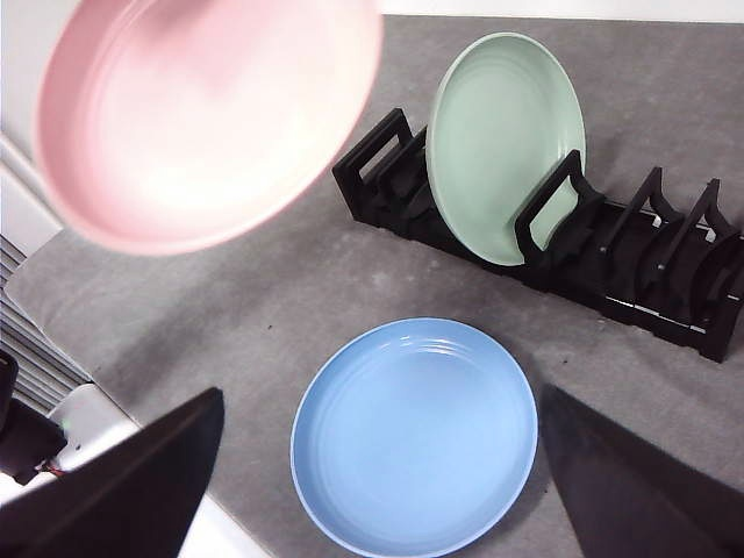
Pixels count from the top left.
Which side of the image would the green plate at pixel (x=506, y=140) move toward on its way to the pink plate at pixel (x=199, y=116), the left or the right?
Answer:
Left
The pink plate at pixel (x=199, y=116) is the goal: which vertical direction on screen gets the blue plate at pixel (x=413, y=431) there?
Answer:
Up
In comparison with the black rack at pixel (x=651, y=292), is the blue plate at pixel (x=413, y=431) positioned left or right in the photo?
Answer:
Left
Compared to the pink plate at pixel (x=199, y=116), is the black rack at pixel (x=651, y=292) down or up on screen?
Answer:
Down
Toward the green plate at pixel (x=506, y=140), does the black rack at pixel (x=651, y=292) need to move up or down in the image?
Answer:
Up
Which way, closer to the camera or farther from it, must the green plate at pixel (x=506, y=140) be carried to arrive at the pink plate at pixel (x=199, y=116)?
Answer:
Closer
